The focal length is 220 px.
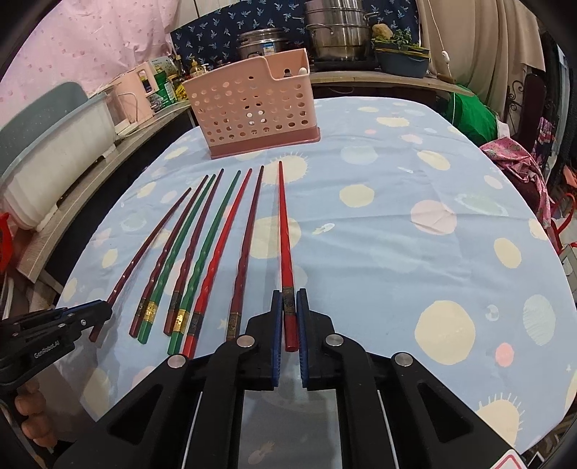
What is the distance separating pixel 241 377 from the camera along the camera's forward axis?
60 mm

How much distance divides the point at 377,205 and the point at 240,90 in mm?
237

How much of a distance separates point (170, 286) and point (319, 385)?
17.2 cm

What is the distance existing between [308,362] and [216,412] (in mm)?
35

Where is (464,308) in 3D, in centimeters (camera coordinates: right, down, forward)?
(12.4, 4.7, 11.8)

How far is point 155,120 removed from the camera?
20.26 inches

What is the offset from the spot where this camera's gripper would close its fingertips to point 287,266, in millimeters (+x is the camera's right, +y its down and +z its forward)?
(-3, -20, 18)

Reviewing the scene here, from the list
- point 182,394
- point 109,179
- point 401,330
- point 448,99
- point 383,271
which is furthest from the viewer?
point 448,99

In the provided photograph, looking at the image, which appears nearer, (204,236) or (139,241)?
(204,236)

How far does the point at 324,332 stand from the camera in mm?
80

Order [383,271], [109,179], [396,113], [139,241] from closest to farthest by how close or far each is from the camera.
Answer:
1. [383,271]
2. [139,241]
3. [396,113]
4. [109,179]

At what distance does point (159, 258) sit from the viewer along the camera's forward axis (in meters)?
0.210

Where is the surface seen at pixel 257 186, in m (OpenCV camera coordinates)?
(-0.037, -0.065, 0.252)

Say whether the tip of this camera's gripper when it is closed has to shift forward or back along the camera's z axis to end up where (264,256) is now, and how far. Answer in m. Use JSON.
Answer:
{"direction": "forward", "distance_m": 0.058}

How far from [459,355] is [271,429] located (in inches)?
5.01

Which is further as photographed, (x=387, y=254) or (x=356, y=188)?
(x=356, y=188)

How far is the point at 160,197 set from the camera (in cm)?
30.2

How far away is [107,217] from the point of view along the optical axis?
318 mm

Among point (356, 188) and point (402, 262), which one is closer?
point (402, 262)

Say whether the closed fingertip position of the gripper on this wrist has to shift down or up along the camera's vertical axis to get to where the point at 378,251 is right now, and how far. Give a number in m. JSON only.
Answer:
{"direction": "up", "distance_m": 0.030}

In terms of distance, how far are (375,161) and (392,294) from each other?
175mm

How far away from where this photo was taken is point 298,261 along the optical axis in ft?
0.578

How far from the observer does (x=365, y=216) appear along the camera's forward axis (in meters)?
0.193

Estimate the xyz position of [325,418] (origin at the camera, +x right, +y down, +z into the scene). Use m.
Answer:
(0.020, 0.102, 0.098)

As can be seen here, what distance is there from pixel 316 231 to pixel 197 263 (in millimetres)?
110

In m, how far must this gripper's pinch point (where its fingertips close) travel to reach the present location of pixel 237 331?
0.048

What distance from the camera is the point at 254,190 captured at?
25.3 cm
